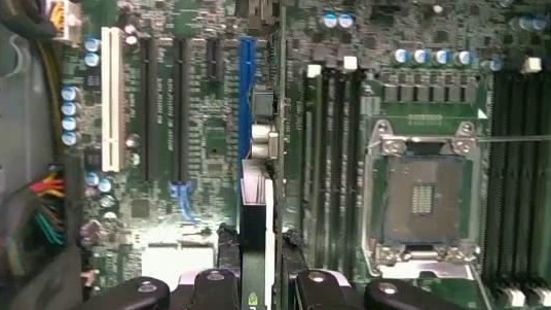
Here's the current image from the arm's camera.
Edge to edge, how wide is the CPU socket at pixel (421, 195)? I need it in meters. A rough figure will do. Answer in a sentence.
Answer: To grasp the CPU socket at pixel (421, 195), the gripper must open about 0.08m.
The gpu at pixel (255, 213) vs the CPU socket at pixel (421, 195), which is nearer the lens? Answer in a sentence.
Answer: Between the gpu at pixel (255, 213) and the CPU socket at pixel (421, 195), the one more in the foreground is the gpu.
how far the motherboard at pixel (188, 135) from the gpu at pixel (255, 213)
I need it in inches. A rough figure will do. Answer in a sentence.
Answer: A string stretched from the motherboard at pixel (188, 135) to the gpu at pixel (255, 213) would measure 5in.
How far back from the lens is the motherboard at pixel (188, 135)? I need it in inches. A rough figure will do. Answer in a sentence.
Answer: The depth of the motherboard at pixel (188, 135) is 10in.
